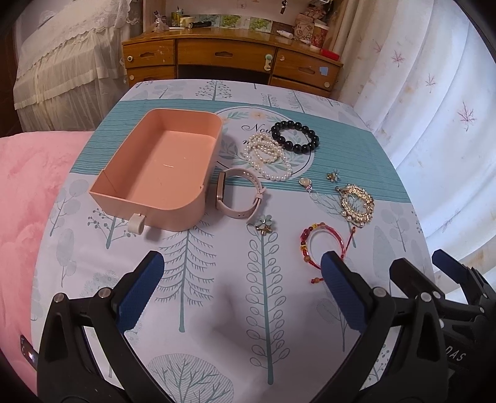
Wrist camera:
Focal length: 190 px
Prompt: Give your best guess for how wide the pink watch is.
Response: 54 mm

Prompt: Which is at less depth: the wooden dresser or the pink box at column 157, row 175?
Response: the pink box

